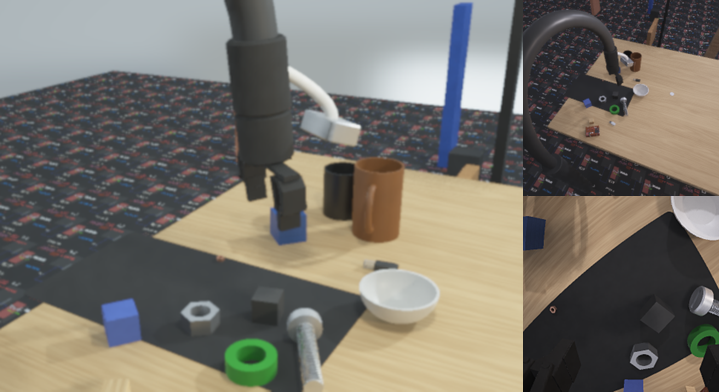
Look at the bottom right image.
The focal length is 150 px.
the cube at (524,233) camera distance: 16 cm
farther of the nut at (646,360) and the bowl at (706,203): The nut
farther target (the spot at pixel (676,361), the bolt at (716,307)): The spot at pixel (676,361)
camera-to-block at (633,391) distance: 23 cm
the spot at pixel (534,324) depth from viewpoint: 25 cm
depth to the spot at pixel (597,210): 18 cm
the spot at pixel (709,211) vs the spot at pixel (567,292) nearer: The spot at pixel (709,211)
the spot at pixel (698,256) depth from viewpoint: 18 cm
